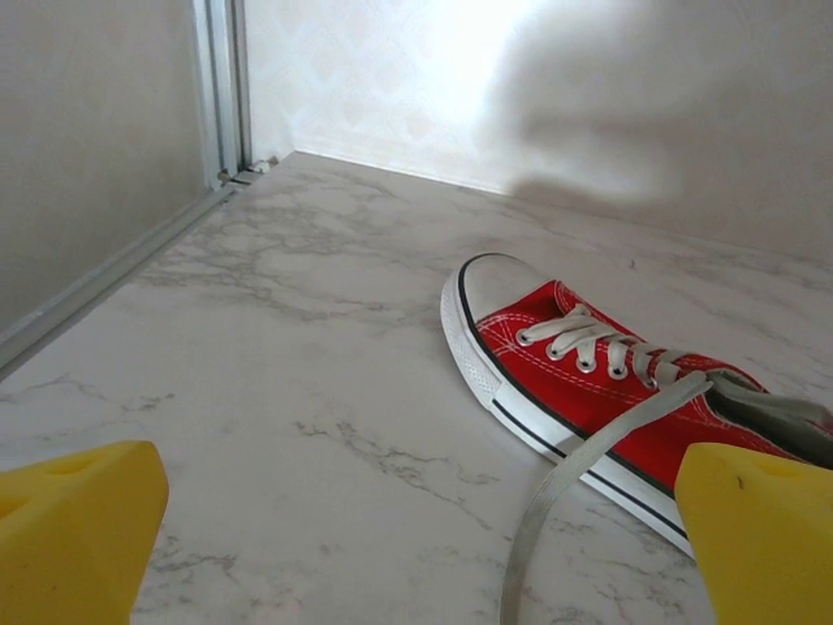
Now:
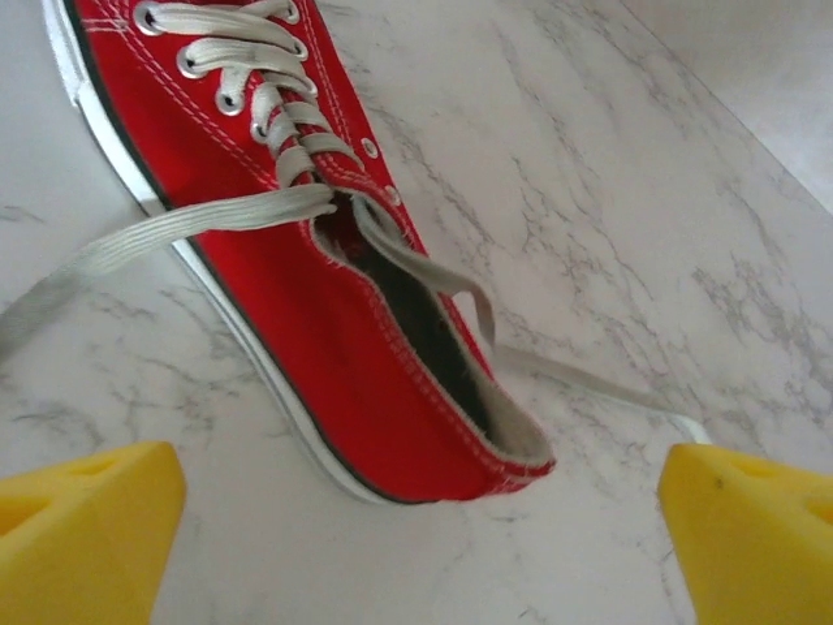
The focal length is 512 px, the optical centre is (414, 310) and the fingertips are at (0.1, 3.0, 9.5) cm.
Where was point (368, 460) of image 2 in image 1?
out of view
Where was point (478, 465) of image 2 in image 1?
out of view
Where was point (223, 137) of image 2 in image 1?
[591, 386]
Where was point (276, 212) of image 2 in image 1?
[682, 395]
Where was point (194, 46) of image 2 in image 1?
[556, 341]
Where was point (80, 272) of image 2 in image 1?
[548, 497]
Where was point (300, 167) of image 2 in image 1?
[673, 369]
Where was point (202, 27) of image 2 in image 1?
[555, 331]
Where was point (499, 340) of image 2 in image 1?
out of view
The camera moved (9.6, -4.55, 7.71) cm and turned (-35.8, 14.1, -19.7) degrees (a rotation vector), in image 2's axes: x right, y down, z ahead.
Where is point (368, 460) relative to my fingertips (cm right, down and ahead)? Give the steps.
In image 1: out of view, so can't triangulate
Depth ≈ 16.3 cm
Right of the camera = (x - centre x) × depth / focal length = (368 - 414) × 16.3 / 512 = -1.5 cm
Down from the camera = (y - centre y) × depth / focal length = (460 - 310) × 16.3 / 512 = 4.8 cm
Offset = (right, down, depth) - fingertips = (-1.5, 4.8, 16.3) - (0.1, 3.0, 9.5) = (-1.6, 1.8, 6.8) cm
Would the fingertips close on that exact spot? no
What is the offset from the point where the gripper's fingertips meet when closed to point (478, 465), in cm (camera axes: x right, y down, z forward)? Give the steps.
In image 1: out of view, so can't triangulate
Depth ≈ 14.4 cm
Right of the camera = (x - centre x) × depth / focal length = (478 - 414) × 14.4 / 512 = 1.8 cm
Down from the camera = (y - centre y) × depth / focal length = (465 - 310) × 14.4 / 512 = 4.4 cm
Offset = (right, down, depth) - fingertips = (1.8, 4.4, 14.4) - (0.1, 3.0, 9.5) = (1.7, 1.4, 4.9) cm
Would the fingertips close on that exact spot? no
